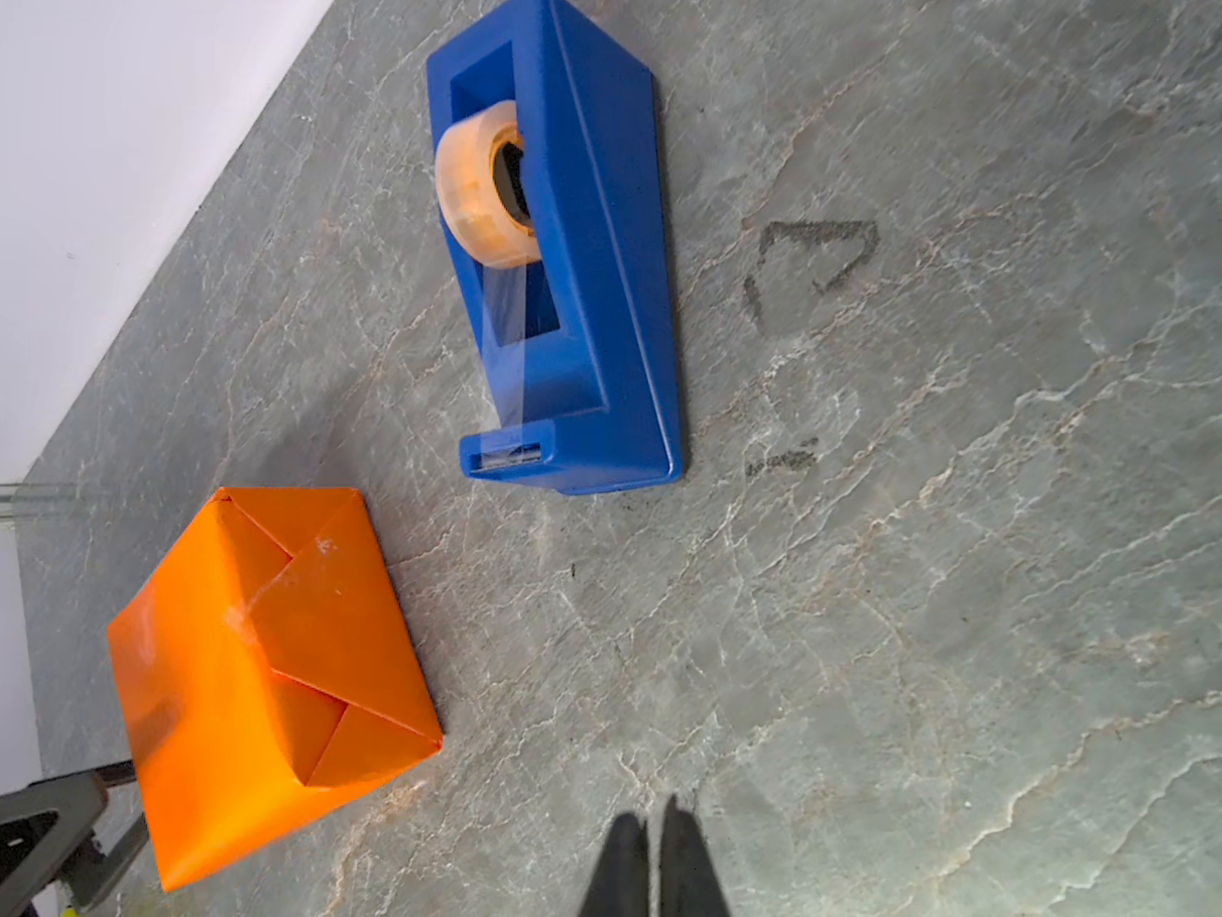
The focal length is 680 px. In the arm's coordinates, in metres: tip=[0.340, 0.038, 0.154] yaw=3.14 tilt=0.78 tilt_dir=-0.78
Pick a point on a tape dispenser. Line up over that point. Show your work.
Tape dispenser: pixel (582, 246)
Where the gripper would land: (906, 653)
Error right in the image ≈ -0.084 m
Error up in the image ≈ 0.122 m
Image right, in the arm's axes = (cos(yaw), sin(yaw)) = (cos(3.14), sin(3.14)) = (-1.000, 0.002)
Image up, in the arm's axes = (-sin(yaw), cos(yaw)) = (-0.002, -1.000)
Move = error right × image right + error up × image up = -0.084 × (-1.000, 0.002) + 0.122 × (-0.002, -1.000) = (0.084, -0.122) m
Target = tip + move = (0.340, 0.038) + (0.084, -0.122) = (0.424, -0.084) m
Distance to move = √(0.084² + (-0.122)²) = 0.148 m
Lined up before the move (within 0.02 m)? 0.148 ≥ 0.02, so no
